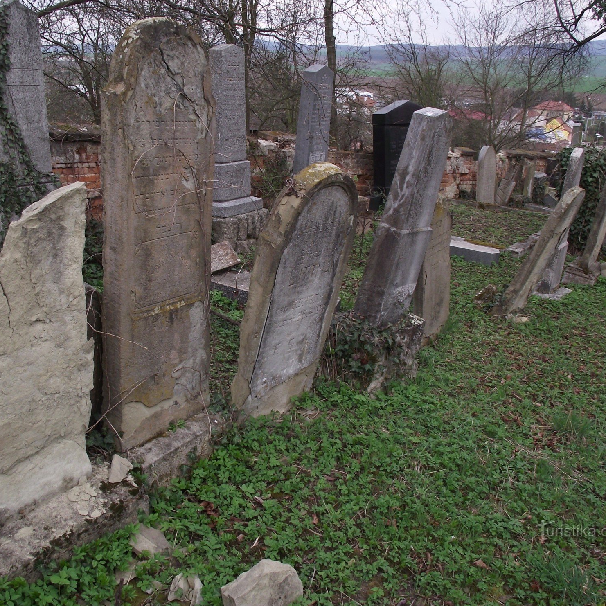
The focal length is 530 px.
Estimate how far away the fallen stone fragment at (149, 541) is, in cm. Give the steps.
Edge pixels: (129, 543), (168, 543)
Actual size ≈ 19.6 cm
Size in pixels = 168 - 129 = 39 px
Distance = focal length × actual size / size in pixels = 530 × 19.6 / 39 = 266.4 cm
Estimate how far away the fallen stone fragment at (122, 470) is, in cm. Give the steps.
Edge pixels: (118, 454), (111, 483)
Actual size ≈ 15.4 cm
Size in pixels = √((118 - 111)² + (483 - 454)²) = 30 px
Distance = focal length × actual size / size in pixels = 530 × 15.4 / 30 = 272.1 cm
